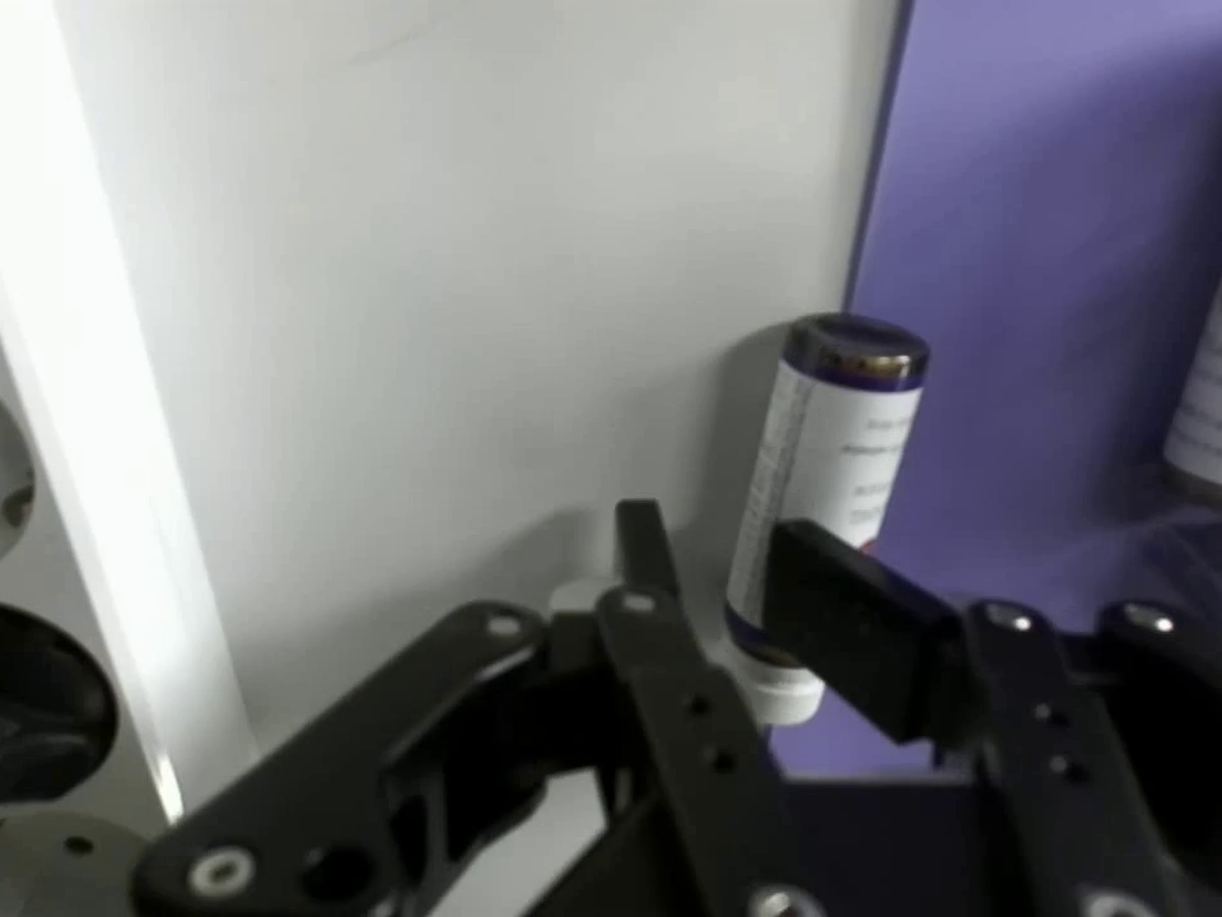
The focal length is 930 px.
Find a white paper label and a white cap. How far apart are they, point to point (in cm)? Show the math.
White paper label: at (820, 476), depth ≈ 16.2 cm
White cap: at (775, 698), depth ≈ 9.9 cm
Gap in the image plane ≈ 3.2 cm
Depth gap = 16.2 - 9.9 = 6.3 cm
Straight-line distance = sqrt(gap in the image plane^2 + depth gap^2) = sqrt(3.2^2 + 6.3^2) = 7.1 cm
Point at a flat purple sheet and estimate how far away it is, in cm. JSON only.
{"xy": [993, 562], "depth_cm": 19.6}
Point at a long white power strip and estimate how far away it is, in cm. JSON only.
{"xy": [32, 293], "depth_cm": 12.9}
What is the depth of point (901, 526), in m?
0.191
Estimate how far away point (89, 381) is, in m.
0.144
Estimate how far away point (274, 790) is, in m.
0.091
